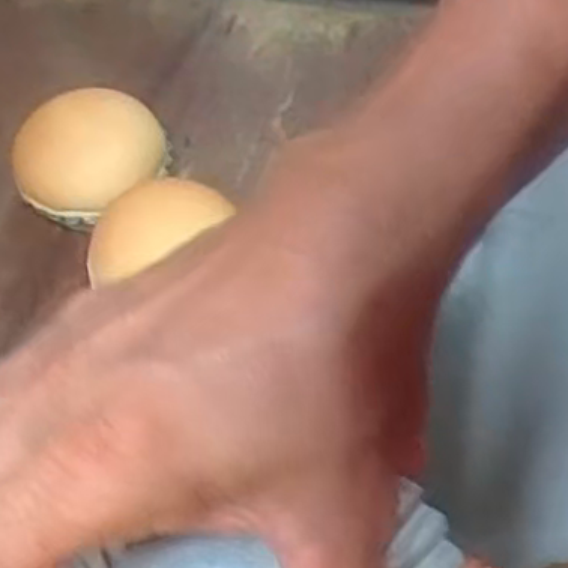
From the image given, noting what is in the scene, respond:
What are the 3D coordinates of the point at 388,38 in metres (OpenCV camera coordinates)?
(0.073, -0.171, 0.726)

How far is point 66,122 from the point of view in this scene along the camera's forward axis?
628 millimetres

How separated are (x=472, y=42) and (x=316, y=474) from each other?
0.119m

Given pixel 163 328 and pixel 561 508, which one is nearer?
pixel 163 328

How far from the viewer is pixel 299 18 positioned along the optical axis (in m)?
0.734

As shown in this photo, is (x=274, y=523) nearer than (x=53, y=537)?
No

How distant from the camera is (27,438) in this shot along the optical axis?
21.5cm

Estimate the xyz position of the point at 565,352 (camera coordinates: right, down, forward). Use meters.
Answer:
(0.376, 0.091, 1.345)

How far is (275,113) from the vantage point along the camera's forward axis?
0.706 meters

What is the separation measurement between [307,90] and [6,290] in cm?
24.8

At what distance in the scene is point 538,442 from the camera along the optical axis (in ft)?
4.244

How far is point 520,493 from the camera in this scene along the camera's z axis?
1.260 m

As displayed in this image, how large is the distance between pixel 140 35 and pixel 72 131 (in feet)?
0.501

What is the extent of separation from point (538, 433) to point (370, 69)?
0.719 metres

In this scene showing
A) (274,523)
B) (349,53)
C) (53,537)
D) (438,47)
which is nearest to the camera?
(53,537)

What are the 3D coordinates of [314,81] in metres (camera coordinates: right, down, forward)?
(0.022, -0.140, 0.722)

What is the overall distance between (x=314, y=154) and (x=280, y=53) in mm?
485

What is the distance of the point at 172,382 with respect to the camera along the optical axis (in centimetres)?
21.1

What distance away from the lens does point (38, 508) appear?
0.201 m

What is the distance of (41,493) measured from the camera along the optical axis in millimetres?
203

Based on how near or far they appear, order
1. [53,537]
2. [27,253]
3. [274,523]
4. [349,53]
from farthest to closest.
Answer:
[349,53], [27,253], [274,523], [53,537]

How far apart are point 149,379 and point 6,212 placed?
1.552 feet

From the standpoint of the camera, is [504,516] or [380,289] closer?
[380,289]
